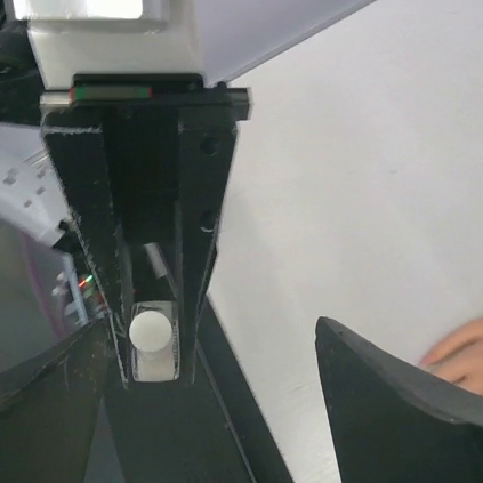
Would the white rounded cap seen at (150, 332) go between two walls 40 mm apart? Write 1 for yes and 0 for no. 1
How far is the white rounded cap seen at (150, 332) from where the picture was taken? 189 mm
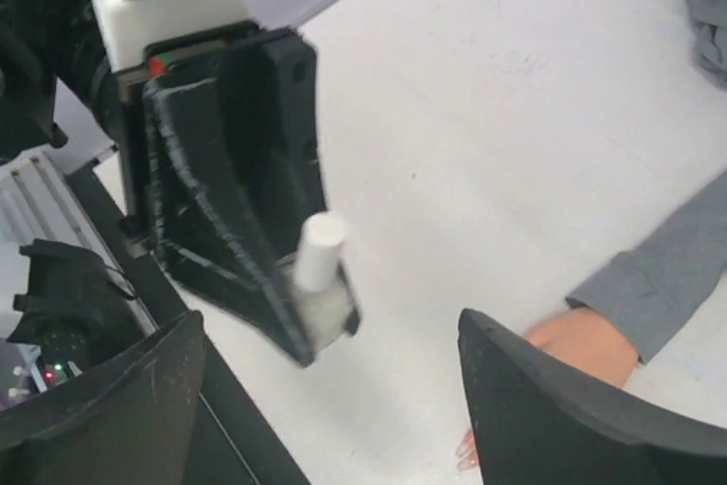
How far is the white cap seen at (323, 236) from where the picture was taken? 205 mm
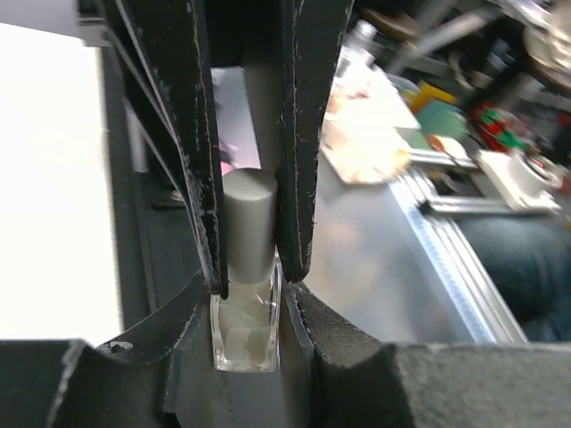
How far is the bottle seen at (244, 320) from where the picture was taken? 116 mm
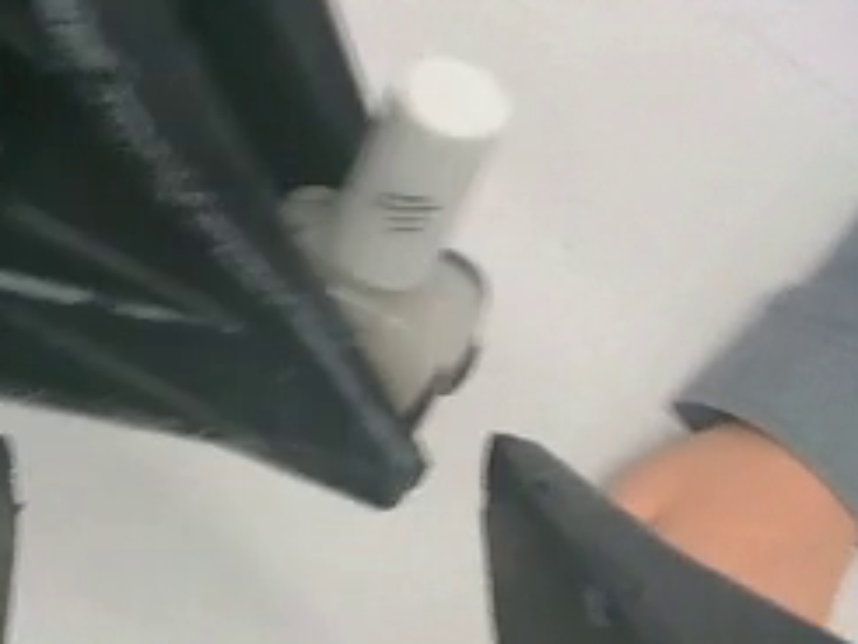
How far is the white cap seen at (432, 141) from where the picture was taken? 171 mm
